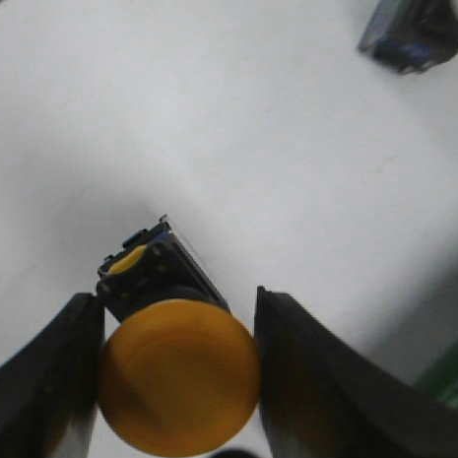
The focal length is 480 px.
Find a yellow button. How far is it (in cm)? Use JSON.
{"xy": [180, 368], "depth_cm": 10.3}
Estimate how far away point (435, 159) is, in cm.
25.9
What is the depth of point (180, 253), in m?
0.139
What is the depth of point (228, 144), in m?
0.245
